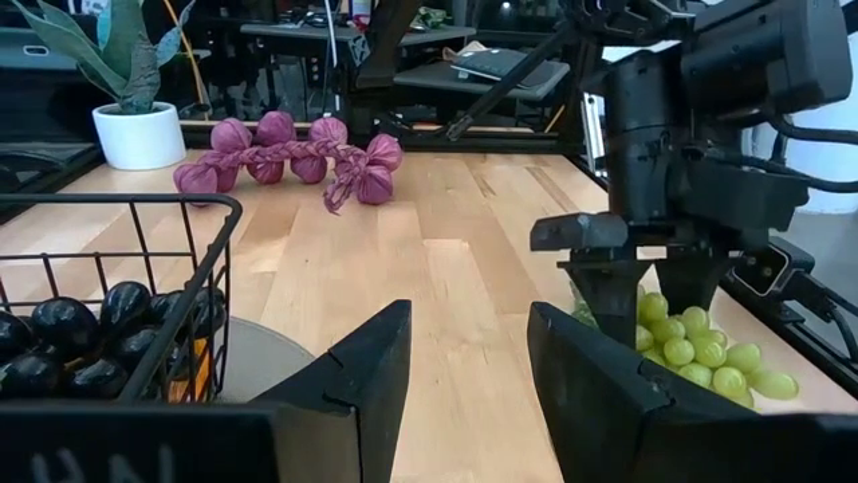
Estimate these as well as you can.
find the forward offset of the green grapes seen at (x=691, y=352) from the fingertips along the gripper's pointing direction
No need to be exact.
15 cm.
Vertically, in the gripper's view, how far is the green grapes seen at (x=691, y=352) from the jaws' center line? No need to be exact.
Down by 11 cm.
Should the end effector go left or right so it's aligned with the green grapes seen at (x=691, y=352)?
Right.
